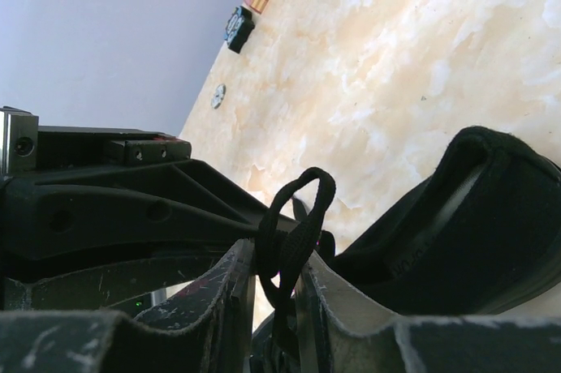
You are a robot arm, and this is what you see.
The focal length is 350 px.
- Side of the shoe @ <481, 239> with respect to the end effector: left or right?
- Hmm, right.
